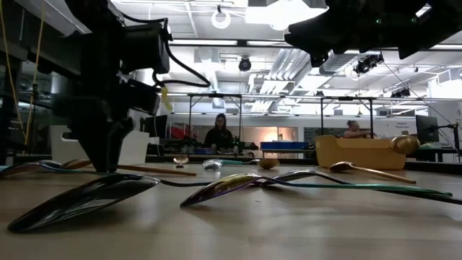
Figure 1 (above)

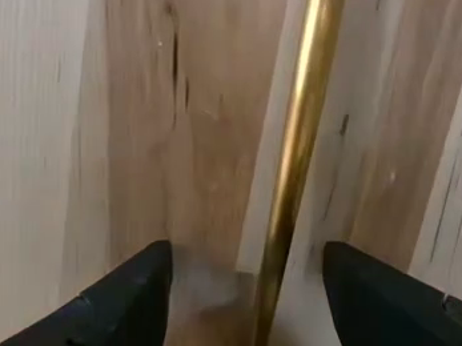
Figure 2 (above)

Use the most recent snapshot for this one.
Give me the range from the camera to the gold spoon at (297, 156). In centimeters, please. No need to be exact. 10 centimeters
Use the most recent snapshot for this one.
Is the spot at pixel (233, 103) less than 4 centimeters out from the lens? no
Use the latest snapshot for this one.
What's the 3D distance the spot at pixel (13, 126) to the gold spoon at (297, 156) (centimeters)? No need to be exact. 7 centimeters
